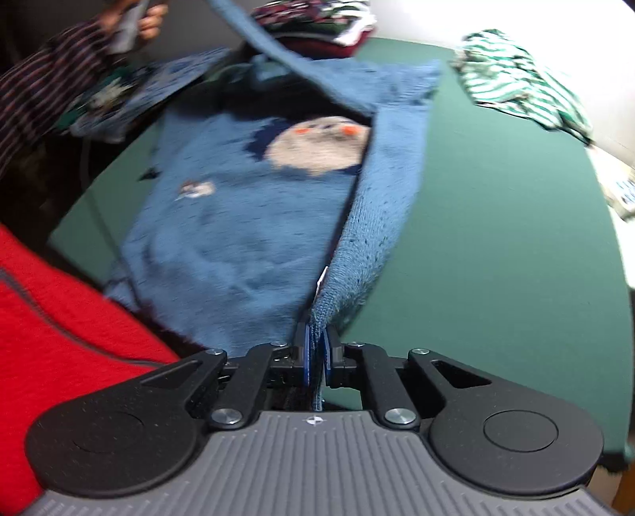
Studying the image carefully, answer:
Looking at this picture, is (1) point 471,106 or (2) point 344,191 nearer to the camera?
(2) point 344,191

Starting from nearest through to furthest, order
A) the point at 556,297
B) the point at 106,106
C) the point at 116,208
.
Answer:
1. the point at 556,297
2. the point at 116,208
3. the point at 106,106

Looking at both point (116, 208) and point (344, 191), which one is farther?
point (116, 208)

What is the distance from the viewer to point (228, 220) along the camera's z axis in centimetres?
28.7

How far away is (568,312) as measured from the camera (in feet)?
0.66

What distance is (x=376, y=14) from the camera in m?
0.56

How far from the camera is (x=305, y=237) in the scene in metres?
0.26

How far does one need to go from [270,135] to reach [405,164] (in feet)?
0.58

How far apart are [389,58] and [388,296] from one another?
54.0cm

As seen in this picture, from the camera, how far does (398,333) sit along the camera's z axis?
21.6cm

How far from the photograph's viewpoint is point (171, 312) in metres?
0.23

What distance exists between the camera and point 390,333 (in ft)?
0.71

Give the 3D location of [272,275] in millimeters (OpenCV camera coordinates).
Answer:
(-37, 14, 244)

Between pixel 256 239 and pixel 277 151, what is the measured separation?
133 millimetres

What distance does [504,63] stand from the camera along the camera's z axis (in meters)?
0.36

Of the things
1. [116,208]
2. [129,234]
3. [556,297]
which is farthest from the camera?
[116,208]

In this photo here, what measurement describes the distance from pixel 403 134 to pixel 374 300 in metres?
0.21

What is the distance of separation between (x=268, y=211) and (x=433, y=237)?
160 mm

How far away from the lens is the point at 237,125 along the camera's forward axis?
1.274 feet

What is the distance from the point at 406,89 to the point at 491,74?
175mm

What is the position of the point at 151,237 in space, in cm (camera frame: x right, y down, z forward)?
(-17.8, -2.3, 28.2)

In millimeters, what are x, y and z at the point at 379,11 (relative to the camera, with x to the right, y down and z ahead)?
(160, -634, 549)

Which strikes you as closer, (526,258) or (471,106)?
(526,258)
